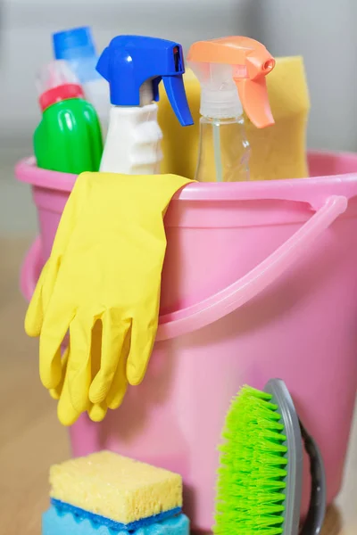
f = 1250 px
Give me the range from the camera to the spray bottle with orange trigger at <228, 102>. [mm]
About 1146 mm.
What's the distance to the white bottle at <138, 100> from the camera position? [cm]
It's about 113.2 cm away.
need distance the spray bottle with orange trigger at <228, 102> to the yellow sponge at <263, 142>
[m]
It's about 0.113 m.
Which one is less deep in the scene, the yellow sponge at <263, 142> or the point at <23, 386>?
Going with the yellow sponge at <263, 142>.
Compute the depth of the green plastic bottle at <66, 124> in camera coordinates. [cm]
118.6 cm.
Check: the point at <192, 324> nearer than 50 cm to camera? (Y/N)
N.
